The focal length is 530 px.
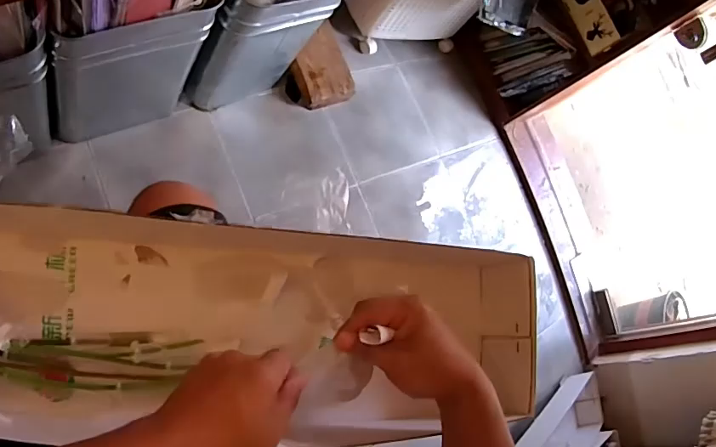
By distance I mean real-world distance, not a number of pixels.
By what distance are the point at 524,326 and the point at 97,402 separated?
1.522 feet

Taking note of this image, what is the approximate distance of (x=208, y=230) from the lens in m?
0.526

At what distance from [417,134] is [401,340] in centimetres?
107.6

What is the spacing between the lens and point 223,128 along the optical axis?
1.200m

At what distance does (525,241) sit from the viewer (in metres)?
1.537

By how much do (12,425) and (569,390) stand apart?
141.5 cm

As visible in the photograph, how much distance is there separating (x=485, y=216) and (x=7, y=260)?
1.334m

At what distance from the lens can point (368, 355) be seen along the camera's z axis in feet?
1.478

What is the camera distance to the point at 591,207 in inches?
73.85

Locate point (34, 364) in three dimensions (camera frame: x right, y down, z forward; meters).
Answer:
(-0.300, 0.136, 0.414)

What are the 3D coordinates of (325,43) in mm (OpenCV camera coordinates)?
(-70, -468, 1309)

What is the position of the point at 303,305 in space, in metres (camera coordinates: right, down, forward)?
(-0.057, 0.087, 0.551)

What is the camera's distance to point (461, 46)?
5.277 feet

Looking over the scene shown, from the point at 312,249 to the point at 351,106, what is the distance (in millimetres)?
896

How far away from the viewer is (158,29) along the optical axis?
784mm

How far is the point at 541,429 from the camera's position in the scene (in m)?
1.247

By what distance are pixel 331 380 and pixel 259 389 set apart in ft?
0.577

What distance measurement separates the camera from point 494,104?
1.645m
